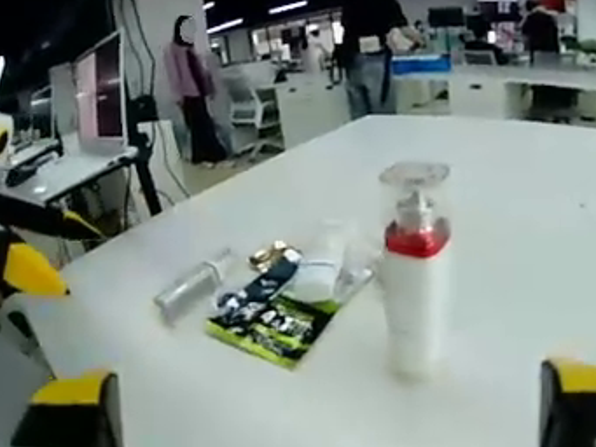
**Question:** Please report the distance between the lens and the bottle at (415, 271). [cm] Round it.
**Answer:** about 22 cm

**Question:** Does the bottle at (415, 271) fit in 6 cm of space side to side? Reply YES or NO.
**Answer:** YES

